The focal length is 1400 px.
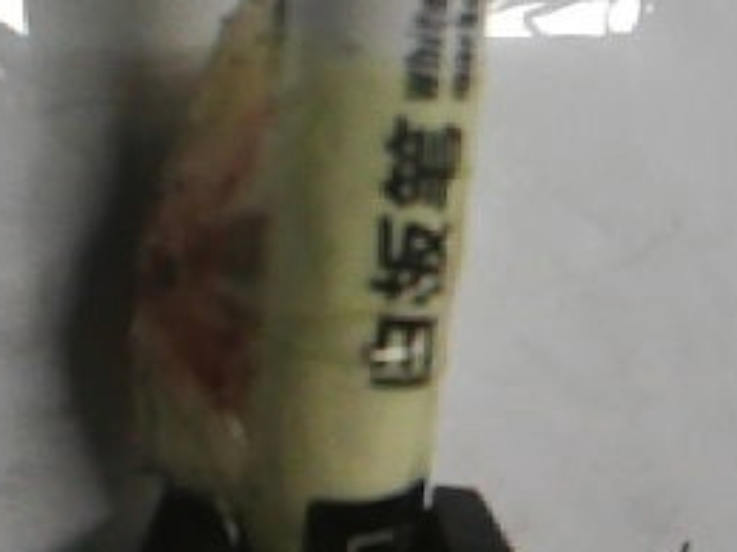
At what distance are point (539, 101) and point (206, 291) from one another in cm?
5.5

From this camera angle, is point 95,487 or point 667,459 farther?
point 667,459

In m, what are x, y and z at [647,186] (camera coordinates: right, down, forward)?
(0.030, -0.010, 0.154)

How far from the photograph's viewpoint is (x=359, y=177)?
0.09m

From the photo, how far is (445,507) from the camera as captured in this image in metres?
0.11

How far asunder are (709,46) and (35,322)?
8.0 cm

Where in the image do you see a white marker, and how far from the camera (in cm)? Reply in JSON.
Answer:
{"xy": [396, 78], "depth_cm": 8.4}

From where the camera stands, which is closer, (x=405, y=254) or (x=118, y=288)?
(x=405, y=254)

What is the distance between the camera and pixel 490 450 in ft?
0.49

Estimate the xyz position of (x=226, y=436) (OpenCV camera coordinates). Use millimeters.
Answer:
(-10, 11, 101)

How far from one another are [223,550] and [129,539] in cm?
3.1

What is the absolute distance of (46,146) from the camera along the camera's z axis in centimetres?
11.6

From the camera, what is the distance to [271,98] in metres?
0.09

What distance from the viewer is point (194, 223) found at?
10.1 cm

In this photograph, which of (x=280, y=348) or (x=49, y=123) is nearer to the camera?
(x=280, y=348)

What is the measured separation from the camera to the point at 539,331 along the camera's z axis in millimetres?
150

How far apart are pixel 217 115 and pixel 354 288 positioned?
0.02 meters

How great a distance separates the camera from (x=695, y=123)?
0.16m
